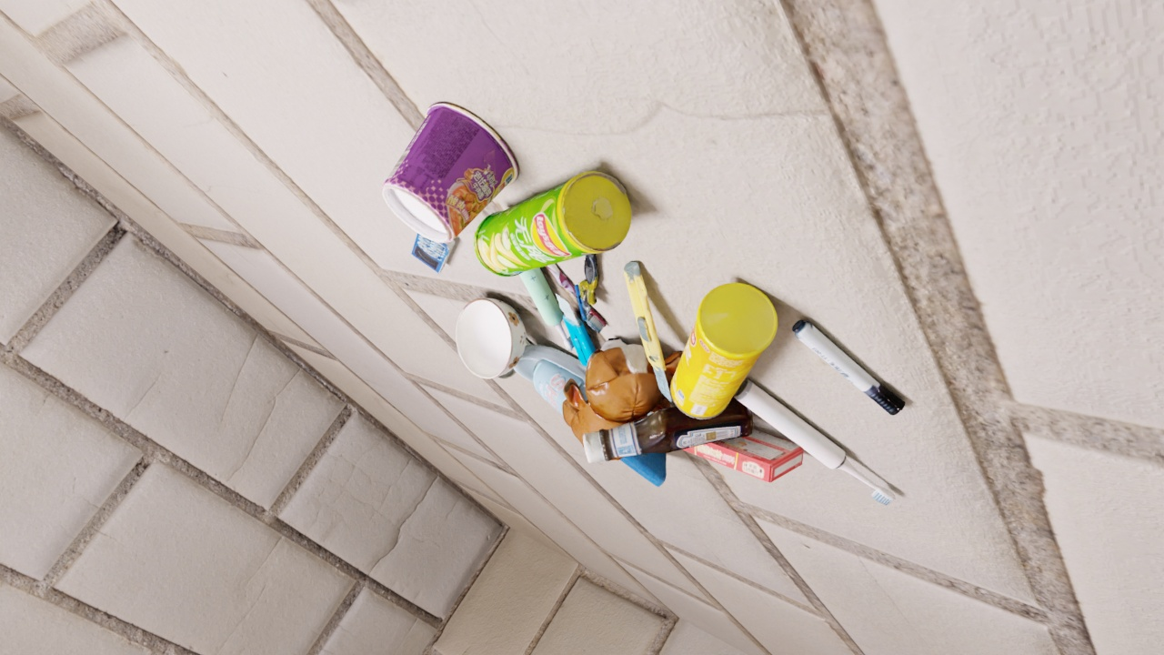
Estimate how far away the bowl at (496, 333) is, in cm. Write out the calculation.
Edge pixels: (491, 298), (491, 379)
True size across the line of sight ≈ 11.5 cm
Size in the image = 379 − 298 = 81 px
Focal length ≈ 830 px
Depth = focal length × true size / size in the image = 830 × 11.5 / 81 = 117.8 cm
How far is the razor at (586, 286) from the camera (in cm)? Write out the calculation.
Edge pixels: (592, 254), (584, 316)
True size across the line of sight ≈ 6.8 cm
Size in the image = √((592 − 584)² + (316 − 254)²) = 63 px
Depth = focal length × true size / size in the image = 830 × 6.8 / 63 = 89.6 cm
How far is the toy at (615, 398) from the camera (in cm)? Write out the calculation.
Edge pixels: (562, 404), (678, 363)
True size across the line of sight ≈ 15.2 cm
Size in the image = √((678 − 562)² + (404 − 363)²) = 123 px
Depth = focal length × true size / size in the image = 830 × 15.2 / 123 = 102.6 cm
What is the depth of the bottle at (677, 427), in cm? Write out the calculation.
Edge pixels: (583, 448), (749, 412)
True size across the line of sight ≈ 19.7 cm
Size in the image = √((749 − 583)² + (448 − 412)²) = 170 px
Depth = focal length × true size / size in the image = 830 × 19.7 / 170 = 96.2 cm
